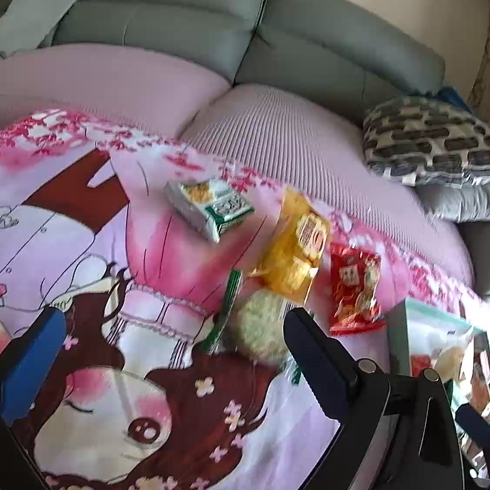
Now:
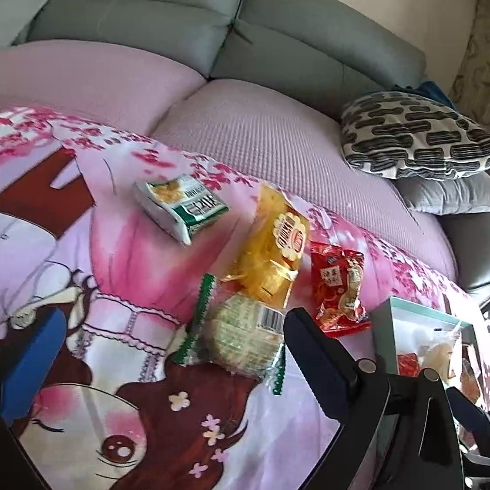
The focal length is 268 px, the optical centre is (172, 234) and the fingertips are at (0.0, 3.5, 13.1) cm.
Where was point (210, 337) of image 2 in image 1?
[235, 328]
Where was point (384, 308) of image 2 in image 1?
[399, 309]
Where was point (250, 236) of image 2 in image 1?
[274, 236]
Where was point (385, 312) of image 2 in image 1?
[400, 313]
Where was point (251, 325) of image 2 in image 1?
[274, 318]
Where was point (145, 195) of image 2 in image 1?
[178, 195]
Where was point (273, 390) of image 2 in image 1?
[292, 380]
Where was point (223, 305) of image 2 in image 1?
[248, 299]
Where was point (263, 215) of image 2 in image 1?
[287, 217]
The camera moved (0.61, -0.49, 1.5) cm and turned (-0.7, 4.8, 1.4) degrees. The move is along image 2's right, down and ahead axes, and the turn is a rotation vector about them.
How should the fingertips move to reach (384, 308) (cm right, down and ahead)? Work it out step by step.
In image 1: (399, 309)
Lens distortion: too large to triangulate
Depth ≈ 19.4 cm
Right of the camera ≈ 20.7 cm
Down from the camera ≈ 7.3 cm
From the fingertips = (right, down, depth) − fingertips = (20.7, 7.3, 19.4) − (0.0, 3.5, 13.1) = (20.7, 3.8, 6.3) cm
If I closed now, would that point be between the fingertips? no
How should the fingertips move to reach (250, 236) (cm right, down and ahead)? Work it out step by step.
In image 1: (274, 236)
Lens distortion: small
With the camera's turn undone = (274, 236) rotated by (0.7, -4.8, -1.4) degrees = (249, 231)
Parallax in y = 231 − 236 = -5 px, too small to triangulate
Depth ≈ 19.2 cm
Right of the camera = (x − centre x) × depth / focal length = (250 − 172) × 19.2 / 268 = 5.6 cm
Down from the camera = (y − centre y) × depth / focal length = (236 − 234) × 19.2 / 268 = 0.1 cm
From the fingertips = (right, down, depth) − fingertips = (5.6, 0.1, 19.2) − (0.0, 3.5, 13.1) = (5.6, -3.4, 6.1) cm
If I closed now, would that point be between the fingertips? no
